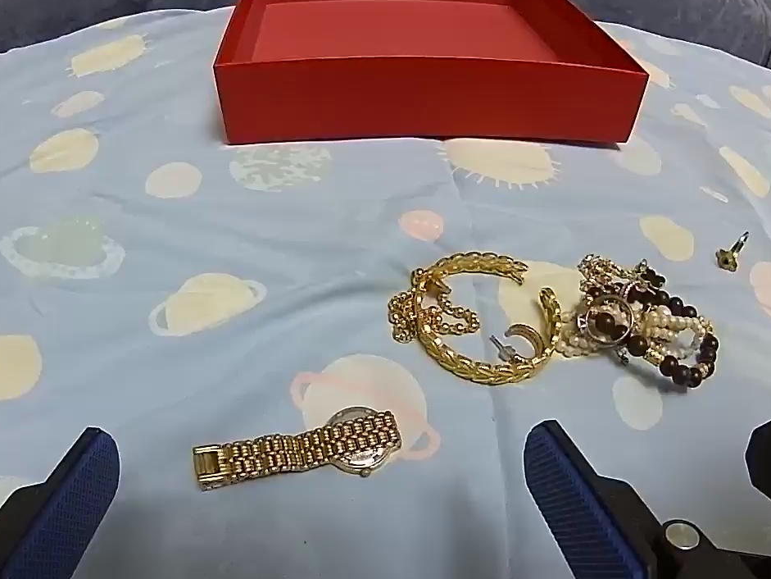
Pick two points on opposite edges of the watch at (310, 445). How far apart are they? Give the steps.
True span ≈ 6.8 cm
Endpoints: (192, 455), (401, 438)
Span in the image = √((401 - 192)² + (455 - 438)²) = 210 px
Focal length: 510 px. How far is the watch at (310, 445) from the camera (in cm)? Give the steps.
Distance from the camera = focal length × true span / span in the image = 510 × 6.8 / 210 = 16.5 cm
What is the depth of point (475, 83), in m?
0.237
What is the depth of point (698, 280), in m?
0.199
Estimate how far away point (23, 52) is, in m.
0.392
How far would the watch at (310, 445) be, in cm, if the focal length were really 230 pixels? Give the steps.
Distance from the camera = focal length × true span / span in the image = 230 × 6.8 / 210 = 7.4 cm
